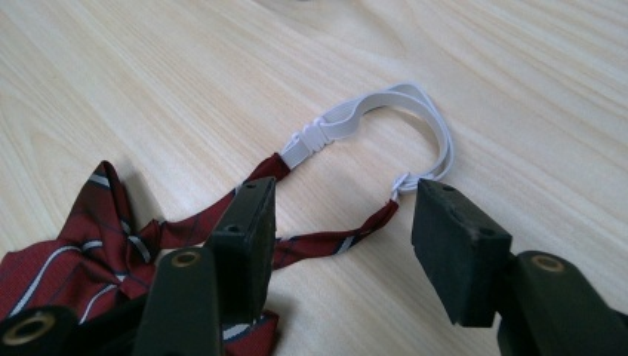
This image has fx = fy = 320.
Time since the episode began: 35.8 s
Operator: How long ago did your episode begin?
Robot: My episode began 35.8 s ago.
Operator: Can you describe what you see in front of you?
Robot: A dark red bow tie with pale stripes lies on a light wood-grain surface, partly hidden behind my black gripper. Its neck strap forms a loop, with a white section and a plastic clip at the far side.
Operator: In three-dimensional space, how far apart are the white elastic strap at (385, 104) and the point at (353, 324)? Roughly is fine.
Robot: I get 101 millimeters.
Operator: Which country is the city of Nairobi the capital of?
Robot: Nairobi is the capital of Kenya.
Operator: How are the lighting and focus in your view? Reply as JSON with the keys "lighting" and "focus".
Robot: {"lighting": "soft and fairly even, with faint shadows", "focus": "slightly soft, but objects are easy to make out"}
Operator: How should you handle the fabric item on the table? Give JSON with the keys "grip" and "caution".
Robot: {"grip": "pinch the fabric or strap gently between the fingers", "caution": "avoid snagging the loop or pulling hard on the clip"}
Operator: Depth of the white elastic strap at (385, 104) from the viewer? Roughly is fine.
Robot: About 155 millimeters.
